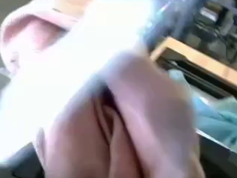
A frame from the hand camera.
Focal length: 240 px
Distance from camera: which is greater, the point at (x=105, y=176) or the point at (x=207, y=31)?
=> the point at (x=207, y=31)
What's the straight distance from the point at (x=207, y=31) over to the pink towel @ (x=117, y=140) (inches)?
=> 102.1 inches
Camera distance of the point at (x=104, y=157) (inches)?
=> 2.8 inches
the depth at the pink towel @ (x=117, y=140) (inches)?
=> 2.8 inches
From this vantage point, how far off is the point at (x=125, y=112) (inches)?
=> 2.8 inches
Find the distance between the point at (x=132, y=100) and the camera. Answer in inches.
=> 2.7 inches
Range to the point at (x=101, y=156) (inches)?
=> 2.8 inches
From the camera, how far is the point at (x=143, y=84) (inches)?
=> 2.7 inches
